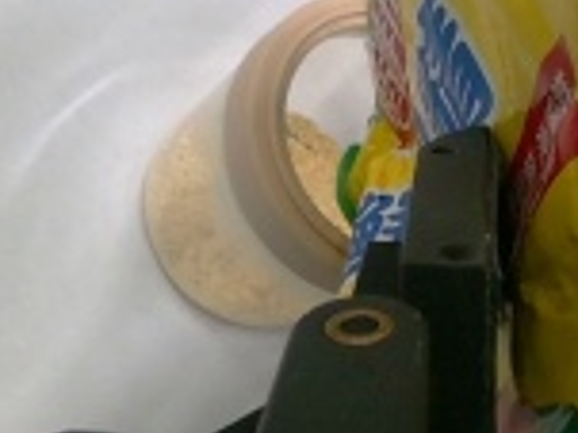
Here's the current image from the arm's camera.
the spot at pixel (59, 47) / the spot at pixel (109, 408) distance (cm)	11.3
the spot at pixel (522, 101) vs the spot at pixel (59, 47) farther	spot at pixel (59, 47)
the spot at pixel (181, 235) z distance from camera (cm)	27.2
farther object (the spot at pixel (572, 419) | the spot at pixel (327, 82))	spot at pixel (327, 82)
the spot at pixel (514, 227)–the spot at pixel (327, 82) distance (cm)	22.6
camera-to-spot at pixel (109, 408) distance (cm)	26.5
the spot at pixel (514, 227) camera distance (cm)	9.7
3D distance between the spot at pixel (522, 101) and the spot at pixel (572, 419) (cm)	3.9
